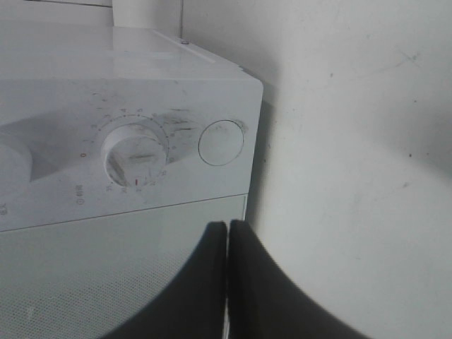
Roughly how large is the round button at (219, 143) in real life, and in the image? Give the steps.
True span ≈ 3.5 cm
Opposite edges: (198, 143), (244, 143)
Span in pixels = 244 − 198 = 46 px
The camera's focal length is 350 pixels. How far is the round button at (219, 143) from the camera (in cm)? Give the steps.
Distance = focal length × true span / span in pixels = 350 × 3.5 / 46 = 26.6 cm
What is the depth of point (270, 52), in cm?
26.9
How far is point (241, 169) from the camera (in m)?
0.271
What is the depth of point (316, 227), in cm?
23.1
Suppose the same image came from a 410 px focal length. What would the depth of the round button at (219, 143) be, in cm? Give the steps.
Distance = focal length × true span / span in pixels = 410 × 3.5 / 46 = 31.2 cm
